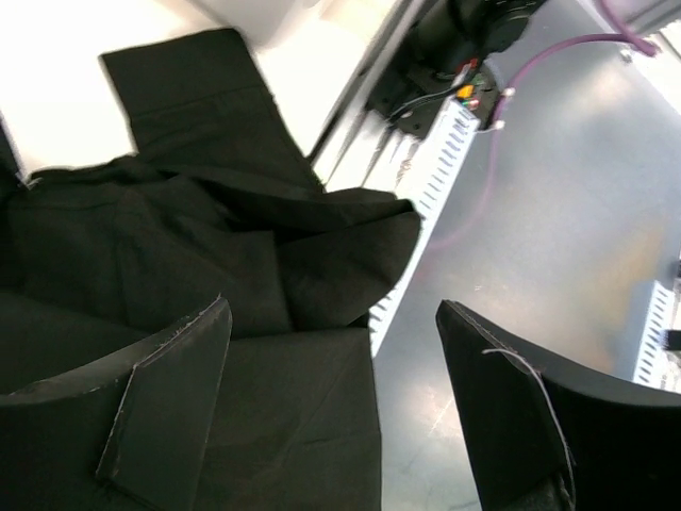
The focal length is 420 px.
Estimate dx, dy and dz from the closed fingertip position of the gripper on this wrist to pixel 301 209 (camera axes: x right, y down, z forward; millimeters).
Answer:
(-22, -49, 97)

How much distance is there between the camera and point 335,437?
0.966 feet

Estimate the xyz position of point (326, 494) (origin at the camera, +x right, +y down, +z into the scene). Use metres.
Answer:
(-0.011, 0.165, 0.289)

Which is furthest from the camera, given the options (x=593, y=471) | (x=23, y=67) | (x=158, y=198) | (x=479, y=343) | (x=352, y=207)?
(x=23, y=67)

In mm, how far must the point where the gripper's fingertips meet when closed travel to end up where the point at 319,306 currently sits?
124

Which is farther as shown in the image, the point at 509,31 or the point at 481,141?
the point at 481,141

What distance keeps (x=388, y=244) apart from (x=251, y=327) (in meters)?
0.092

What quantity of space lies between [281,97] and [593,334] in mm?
430

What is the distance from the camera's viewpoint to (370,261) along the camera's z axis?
25.4 centimetres

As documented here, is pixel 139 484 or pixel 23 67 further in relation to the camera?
pixel 23 67

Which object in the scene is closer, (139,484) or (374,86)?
(139,484)

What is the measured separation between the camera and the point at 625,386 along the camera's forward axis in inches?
2.96

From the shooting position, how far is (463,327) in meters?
0.125

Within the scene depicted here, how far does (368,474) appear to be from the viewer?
0.999ft

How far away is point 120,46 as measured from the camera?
0.309 metres

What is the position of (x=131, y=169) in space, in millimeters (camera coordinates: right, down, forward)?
(-139, -59, 272)

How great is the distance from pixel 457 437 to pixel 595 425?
357mm

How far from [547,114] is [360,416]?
42.2 centimetres

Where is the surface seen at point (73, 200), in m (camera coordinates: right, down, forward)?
(-0.157, -0.034, 0.240)

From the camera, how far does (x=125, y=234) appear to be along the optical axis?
22.7 cm

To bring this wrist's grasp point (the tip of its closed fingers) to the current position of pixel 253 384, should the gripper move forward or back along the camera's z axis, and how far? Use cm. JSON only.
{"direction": "forward", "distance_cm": 8.7}

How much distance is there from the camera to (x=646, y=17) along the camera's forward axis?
576mm

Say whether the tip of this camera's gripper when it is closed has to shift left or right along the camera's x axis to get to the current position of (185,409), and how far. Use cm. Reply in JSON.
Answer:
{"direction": "left", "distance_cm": 3.8}

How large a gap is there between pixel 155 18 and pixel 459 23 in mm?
247

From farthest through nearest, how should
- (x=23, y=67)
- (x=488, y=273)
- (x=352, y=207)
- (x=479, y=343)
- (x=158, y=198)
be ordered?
(x=488, y=273) → (x=23, y=67) → (x=158, y=198) → (x=352, y=207) → (x=479, y=343)

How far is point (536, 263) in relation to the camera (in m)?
0.456

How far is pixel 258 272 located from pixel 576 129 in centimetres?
46.9
